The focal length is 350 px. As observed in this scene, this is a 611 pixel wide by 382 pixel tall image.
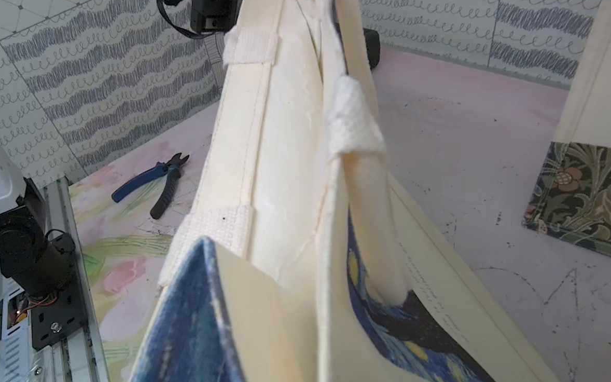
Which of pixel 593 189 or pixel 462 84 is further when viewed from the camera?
pixel 462 84

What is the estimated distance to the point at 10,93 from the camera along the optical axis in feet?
1.83

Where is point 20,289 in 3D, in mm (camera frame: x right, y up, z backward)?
(-430, -138, -449)

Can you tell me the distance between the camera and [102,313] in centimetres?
40.7

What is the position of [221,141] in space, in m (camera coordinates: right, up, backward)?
(-0.056, 0.030, -0.223)

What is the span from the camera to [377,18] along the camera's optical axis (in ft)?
2.73

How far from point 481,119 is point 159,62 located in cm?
59.3

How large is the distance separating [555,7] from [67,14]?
765 mm

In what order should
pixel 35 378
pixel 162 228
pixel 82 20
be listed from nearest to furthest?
1. pixel 35 378
2. pixel 162 228
3. pixel 82 20

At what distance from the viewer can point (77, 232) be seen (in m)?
0.54

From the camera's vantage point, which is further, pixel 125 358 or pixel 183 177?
pixel 183 177

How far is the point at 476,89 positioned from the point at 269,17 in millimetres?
458

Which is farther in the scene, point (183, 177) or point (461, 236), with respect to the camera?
point (183, 177)

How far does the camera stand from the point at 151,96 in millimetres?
724

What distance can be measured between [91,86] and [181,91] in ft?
0.62

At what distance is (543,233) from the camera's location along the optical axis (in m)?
0.41

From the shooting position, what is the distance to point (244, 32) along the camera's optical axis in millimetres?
263

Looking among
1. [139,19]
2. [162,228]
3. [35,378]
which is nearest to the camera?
[35,378]

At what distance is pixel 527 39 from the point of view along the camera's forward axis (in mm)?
626

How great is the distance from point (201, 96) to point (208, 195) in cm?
65.9

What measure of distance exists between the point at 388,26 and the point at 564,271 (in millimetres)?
599

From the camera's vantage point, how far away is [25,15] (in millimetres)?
532

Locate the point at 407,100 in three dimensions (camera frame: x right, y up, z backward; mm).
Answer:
(161, 138, -634)
